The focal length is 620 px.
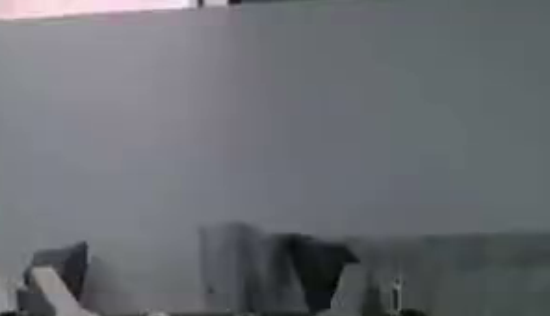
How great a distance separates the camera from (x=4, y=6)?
1487 millimetres

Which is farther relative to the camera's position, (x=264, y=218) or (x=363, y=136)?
(x=363, y=136)

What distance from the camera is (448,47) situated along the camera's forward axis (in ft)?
1.209

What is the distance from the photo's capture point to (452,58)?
358 mm

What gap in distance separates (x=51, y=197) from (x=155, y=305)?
2.87 inches

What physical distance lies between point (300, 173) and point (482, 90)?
0.118 meters

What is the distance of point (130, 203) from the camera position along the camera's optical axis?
9.83 inches

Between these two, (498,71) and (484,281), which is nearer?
(484,281)

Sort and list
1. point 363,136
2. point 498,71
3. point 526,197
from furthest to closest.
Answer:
point 498,71, point 363,136, point 526,197

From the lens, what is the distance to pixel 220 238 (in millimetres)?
233

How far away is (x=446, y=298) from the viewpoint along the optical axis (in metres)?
0.224

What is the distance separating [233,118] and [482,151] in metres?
0.111

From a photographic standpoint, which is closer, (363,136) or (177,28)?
(363,136)

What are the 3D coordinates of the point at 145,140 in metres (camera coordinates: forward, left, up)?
(0.284, 0.061, 0.008)

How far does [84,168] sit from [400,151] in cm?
14.1

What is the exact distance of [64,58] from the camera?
344 mm

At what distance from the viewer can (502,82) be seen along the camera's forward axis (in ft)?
1.110

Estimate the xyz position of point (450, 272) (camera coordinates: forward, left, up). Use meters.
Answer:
(0.233, -0.059, -0.039)

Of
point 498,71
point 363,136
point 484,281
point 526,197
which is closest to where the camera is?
point 484,281

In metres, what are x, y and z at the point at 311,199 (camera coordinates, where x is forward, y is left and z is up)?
(0.258, -0.013, -0.017)

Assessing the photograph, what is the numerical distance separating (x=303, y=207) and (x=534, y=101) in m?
0.142

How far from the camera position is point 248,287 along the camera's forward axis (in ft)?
0.707

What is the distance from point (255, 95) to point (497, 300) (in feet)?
0.484
